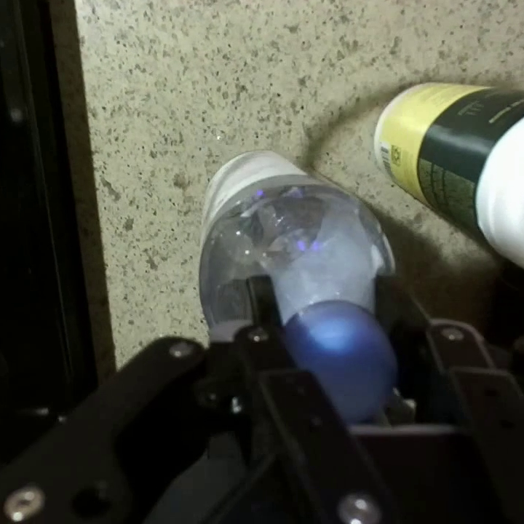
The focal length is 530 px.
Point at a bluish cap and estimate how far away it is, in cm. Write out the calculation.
Position in the image: (341, 356)
Opposite edges: (308, 307), (388, 401)
Size in pixels = sqrt((388 - 308)^2 + (401 - 307)^2) = 123 px
Physical size ≈ 3.3 cm
Distance = focal length * physical size / size in pixels = 530 * 3.3 / 123 = 14.2 cm
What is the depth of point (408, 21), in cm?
40.0
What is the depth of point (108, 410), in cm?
10.0
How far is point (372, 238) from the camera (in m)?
0.19
